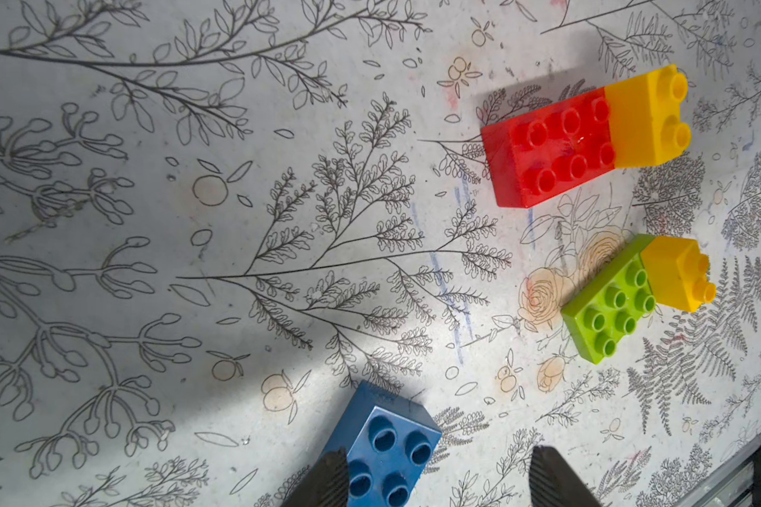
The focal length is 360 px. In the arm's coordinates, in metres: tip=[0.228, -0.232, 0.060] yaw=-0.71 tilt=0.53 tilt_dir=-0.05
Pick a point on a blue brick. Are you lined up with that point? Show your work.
Blue brick: pixel (387, 468)
Spot straight below the gripper: (389, 393)
Error right in the picture ≈ -0.002 m
Error up in the picture ≈ -0.023 m
Picture right, in the arm's axes = (cos(yaw), sin(yaw)) = (cos(-0.71), sin(-0.71)) = (0.758, -0.652)
Picture up, in the arm's axes = (-sin(yaw), cos(yaw)) = (0.652, 0.758)
Move = error right × picture right + error up × picture up = -0.002 × (0.758, -0.652) + (-0.023) × (0.652, 0.758) = (-0.017, -0.016) m
New position = tip + move = (0.228, -0.232) + (-0.017, -0.016) = (0.211, -0.248) m
Length of the move = √((-0.017)² + (-0.016)²) = 0.023 m
Lined up (within 0.02 m)? 0.023 ≥ 0.02, so no
